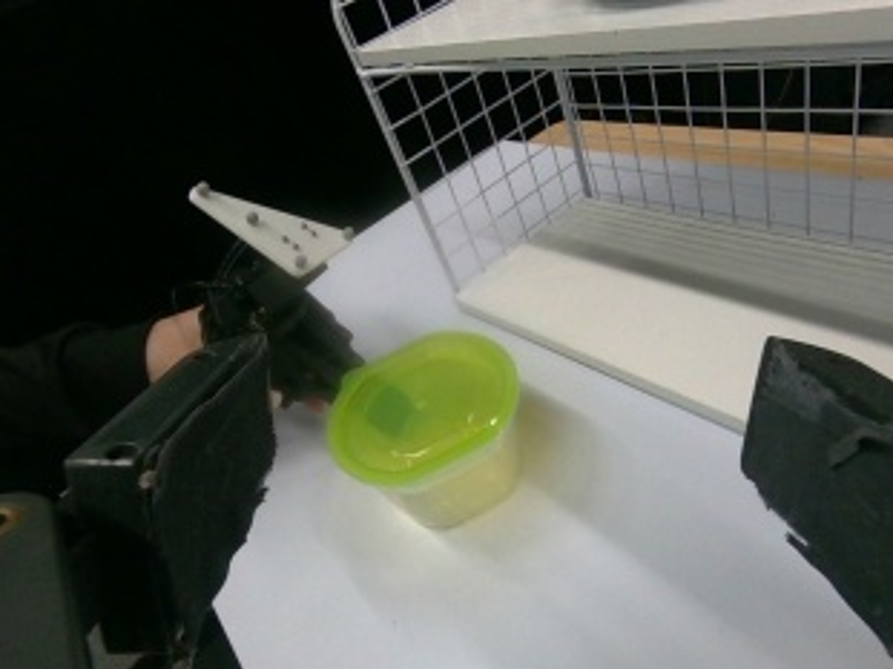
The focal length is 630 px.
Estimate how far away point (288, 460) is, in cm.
42.2
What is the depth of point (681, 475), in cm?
30.6
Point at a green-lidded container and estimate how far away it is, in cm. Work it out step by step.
Position in the image: (429, 423)
Opposite edges: (325, 430), (515, 430)
Size in pixels = 515 - 325 = 190 px
Real size ≈ 9.9 cm
Distance from the camera = focal length * real size / size in pixels = 630 * 9.9 / 190 = 32.8 cm
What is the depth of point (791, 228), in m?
0.402
